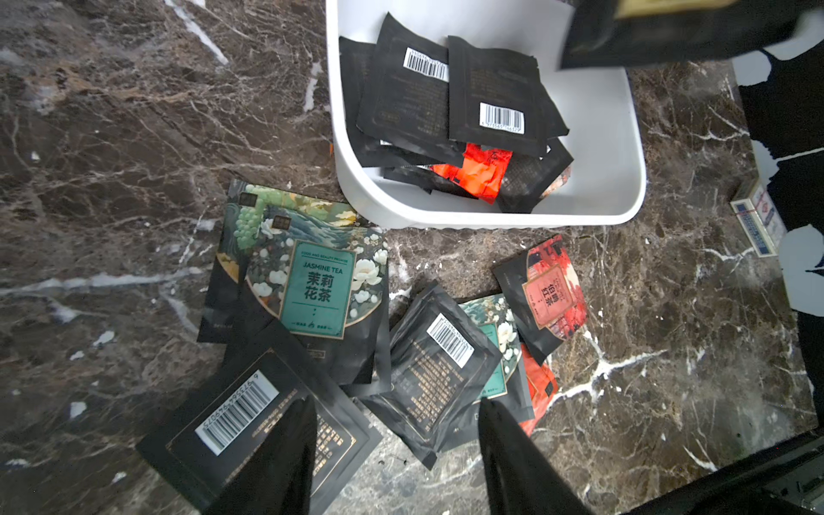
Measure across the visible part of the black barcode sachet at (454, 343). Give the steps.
Physical size ≈ 3.8 cm
Endpoints: (433, 321), (468, 358)
Apparent size = √((468 - 433)² + (358 - 321)²) = 51 px
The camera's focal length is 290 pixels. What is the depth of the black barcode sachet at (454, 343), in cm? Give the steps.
Depth = focal length · physical size / apparent size = 290 · 3.8 / 51 = 21.6 cm
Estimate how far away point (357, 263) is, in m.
0.18
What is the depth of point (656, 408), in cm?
28.5
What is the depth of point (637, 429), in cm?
27.0
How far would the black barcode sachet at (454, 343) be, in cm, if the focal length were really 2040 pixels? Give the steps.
Depth = focal length · physical size / apparent size = 2040 · 3.8 / 51 = 152.0 cm
